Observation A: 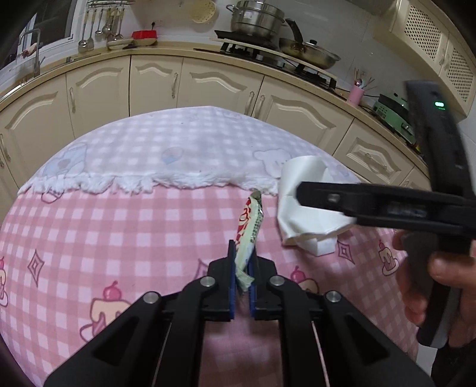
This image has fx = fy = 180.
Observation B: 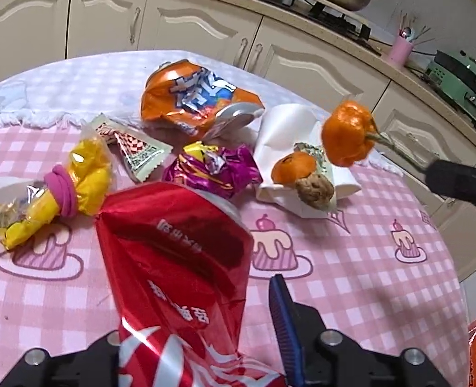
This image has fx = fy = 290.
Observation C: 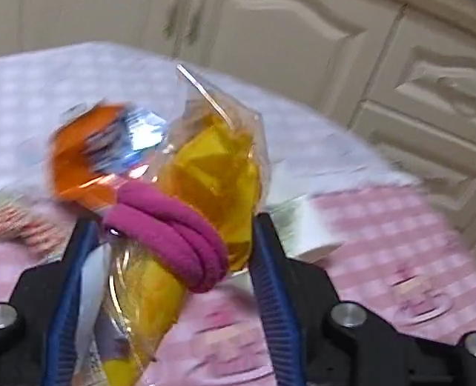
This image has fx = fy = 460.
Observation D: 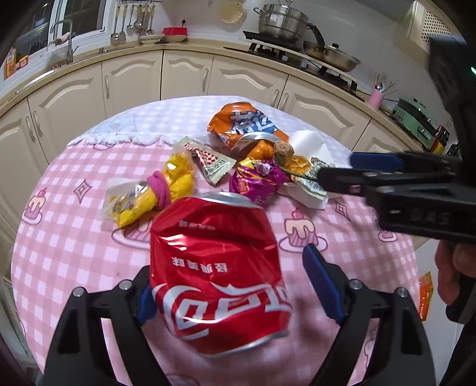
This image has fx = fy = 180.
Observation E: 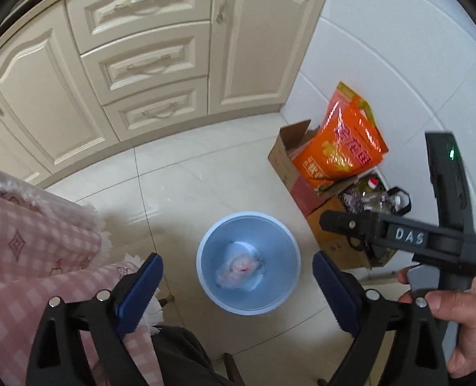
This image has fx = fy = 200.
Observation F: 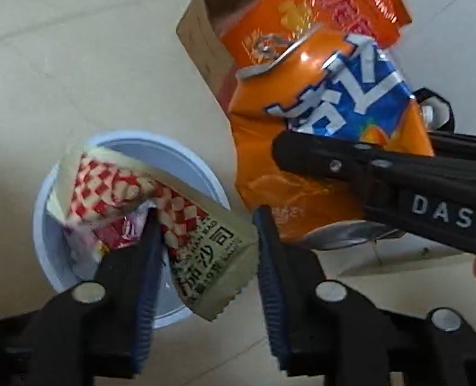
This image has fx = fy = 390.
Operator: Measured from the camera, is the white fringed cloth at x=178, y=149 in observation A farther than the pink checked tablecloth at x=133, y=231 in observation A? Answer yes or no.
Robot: yes
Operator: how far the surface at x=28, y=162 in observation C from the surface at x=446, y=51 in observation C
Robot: Just about 79.3 cm.
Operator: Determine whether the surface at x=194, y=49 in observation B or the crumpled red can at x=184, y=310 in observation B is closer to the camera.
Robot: The crumpled red can at x=184, y=310 in observation B is closest.
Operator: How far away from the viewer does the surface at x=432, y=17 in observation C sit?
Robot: Roughly 76.6 cm.
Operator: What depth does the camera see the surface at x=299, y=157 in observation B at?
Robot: Roughly 20.5 cm.
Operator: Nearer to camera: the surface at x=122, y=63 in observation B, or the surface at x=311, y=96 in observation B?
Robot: Closer: the surface at x=122, y=63 in observation B
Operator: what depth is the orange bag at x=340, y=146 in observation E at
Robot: It's roughly 58.8 cm from the lens.
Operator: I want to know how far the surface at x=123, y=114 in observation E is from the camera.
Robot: The depth is 60.5 cm.
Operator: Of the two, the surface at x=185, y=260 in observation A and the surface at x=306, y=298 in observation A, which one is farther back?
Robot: Looks like the surface at x=185, y=260 in observation A.
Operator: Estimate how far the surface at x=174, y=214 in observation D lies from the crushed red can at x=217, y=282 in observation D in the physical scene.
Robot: It comes to 4.1 cm.
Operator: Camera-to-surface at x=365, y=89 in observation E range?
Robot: Around 48.3 cm.
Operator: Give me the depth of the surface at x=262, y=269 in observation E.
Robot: Around 62.5 cm.
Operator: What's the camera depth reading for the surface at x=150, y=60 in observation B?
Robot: Maybe 34.1 cm.
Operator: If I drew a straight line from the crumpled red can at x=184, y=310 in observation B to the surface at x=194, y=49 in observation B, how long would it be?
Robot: It comes to 91.5 cm.
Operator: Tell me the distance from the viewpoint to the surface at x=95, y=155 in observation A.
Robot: Around 16.8 cm.
